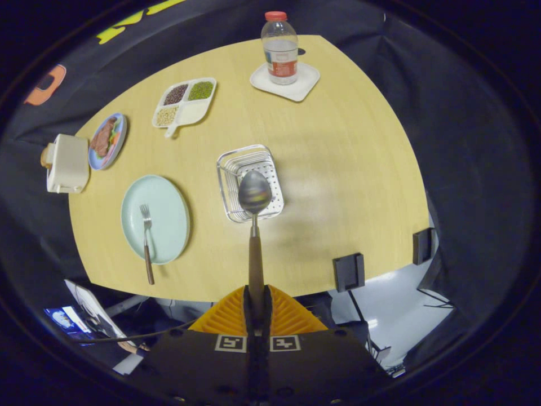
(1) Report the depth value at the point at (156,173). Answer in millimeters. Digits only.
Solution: 346
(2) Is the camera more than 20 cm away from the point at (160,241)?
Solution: Yes.
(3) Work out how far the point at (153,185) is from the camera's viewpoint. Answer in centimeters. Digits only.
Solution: 33
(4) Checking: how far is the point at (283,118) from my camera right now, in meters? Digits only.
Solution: 0.31
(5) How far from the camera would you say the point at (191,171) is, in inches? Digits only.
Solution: 13
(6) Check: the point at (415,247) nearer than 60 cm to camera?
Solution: Yes.
